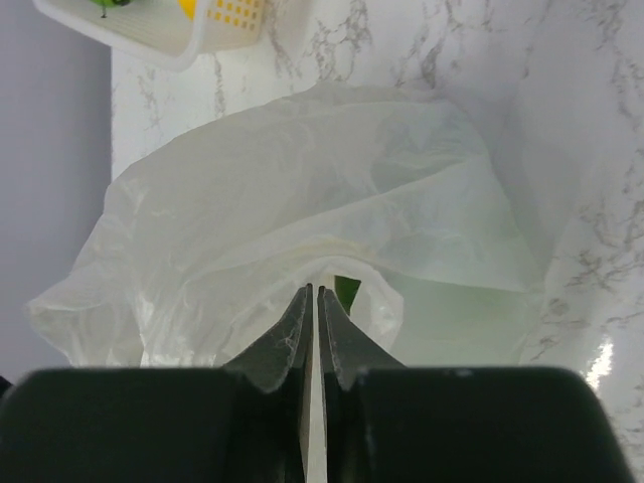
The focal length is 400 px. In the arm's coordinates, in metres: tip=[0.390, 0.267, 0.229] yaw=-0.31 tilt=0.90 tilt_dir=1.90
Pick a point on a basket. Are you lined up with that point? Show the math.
Basket: pixel (155, 30)
Spot straight below the gripper: (472, 230)
Offset right in the picture ≈ -0.327 m
Offset up in the picture ≈ 0.197 m
Picture right, in the arm's axes = (cos(yaw), sin(yaw)) = (cos(-0.31), sin(-0.31)) = (0.952, -0.305)
Picture up, in the arm's axes = (-sin(yaw), cos(yaw)) = (0.305, 0.952)
Move = offset right × picture right + offset up × picture up = -0.327 × (0.952, -0.305) + 0.197 × (0.305, 0.952) = (-0.251, 0.287) m
Target = tip + move = (0.390, 0.267) + (-0.251, 0.287) = (0.139, 0.554) m
Distance to move = √((-0.251)² + 0.287²) = 0.381 m
Lined up (within 0.02 m)? 0.381 ≥ 0.02, so no
